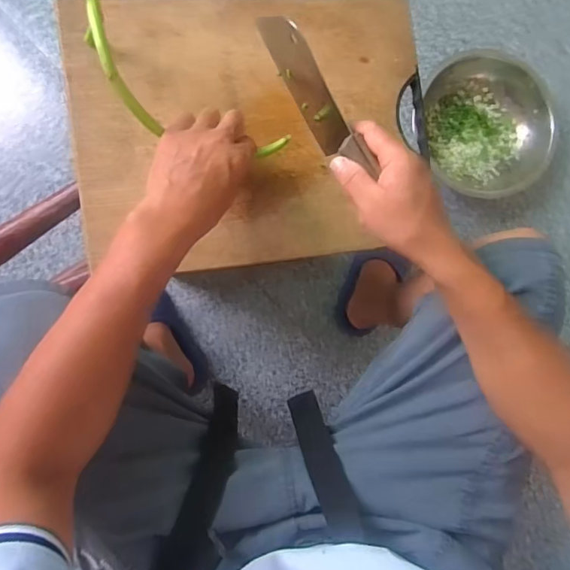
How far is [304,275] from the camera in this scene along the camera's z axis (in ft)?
2.972

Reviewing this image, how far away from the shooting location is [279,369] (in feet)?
2.953

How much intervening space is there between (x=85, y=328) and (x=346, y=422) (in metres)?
0.272

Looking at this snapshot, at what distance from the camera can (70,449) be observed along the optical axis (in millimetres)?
350

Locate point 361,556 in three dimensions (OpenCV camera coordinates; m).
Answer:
(0.062, 0.221, 0.393)

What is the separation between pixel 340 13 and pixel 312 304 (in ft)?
1.681

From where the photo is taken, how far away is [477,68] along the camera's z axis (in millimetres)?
838

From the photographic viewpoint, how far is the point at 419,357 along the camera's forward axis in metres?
0.474

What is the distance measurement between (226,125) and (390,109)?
218 mm

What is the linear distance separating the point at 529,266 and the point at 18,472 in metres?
0.453

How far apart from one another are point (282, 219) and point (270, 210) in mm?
17

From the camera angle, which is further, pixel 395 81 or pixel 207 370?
pixel 207 370

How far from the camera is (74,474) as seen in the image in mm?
359

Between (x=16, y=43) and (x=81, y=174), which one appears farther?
(x=16, y=43)

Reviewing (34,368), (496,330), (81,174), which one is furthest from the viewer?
(81,174)

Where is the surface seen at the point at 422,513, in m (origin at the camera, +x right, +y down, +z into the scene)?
(0.130, 0.217, 0.455)

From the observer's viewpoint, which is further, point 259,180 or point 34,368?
point 259,180

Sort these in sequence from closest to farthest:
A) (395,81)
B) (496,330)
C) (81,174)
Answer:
1. (496,330)
2. (81,174)
3. (395,81)

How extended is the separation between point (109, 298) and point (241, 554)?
0.264m

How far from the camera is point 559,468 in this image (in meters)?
0.402

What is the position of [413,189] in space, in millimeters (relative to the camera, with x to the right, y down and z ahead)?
(105, -78, 383)

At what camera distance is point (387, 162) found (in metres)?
0.398

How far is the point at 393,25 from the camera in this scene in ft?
1.773
